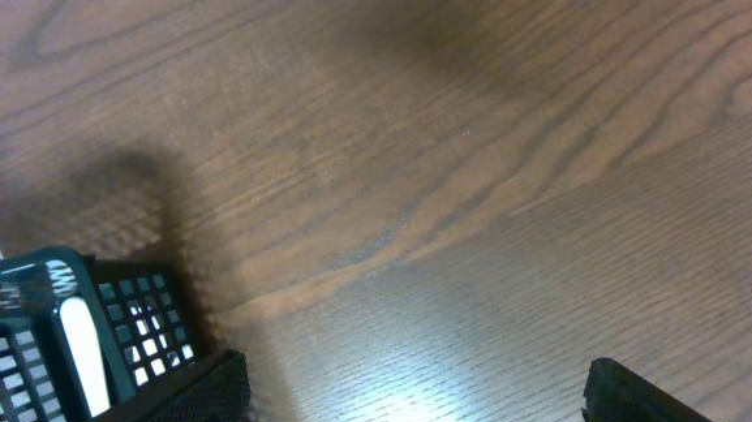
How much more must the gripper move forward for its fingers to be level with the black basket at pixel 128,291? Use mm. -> around 130 mm
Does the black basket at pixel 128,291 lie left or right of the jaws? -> left
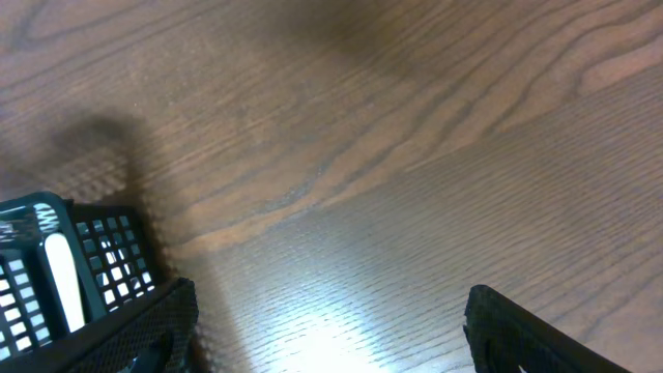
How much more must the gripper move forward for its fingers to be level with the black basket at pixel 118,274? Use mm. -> around 119 mm
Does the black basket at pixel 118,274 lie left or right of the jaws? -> left
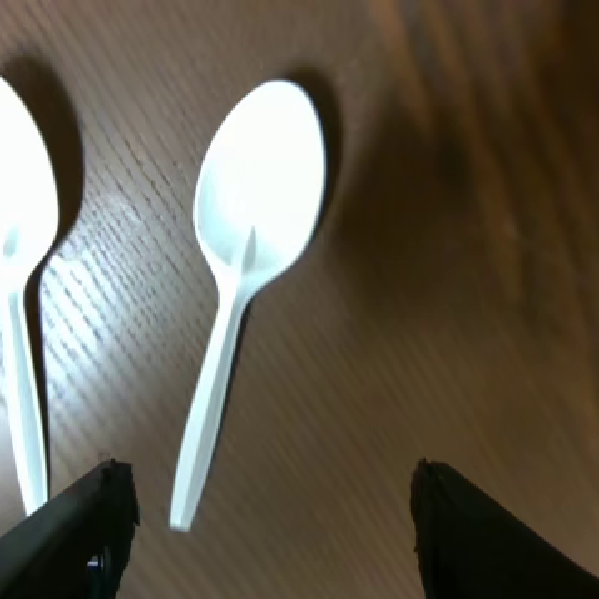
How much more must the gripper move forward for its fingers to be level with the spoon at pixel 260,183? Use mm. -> around 88 mm
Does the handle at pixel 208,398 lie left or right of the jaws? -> left
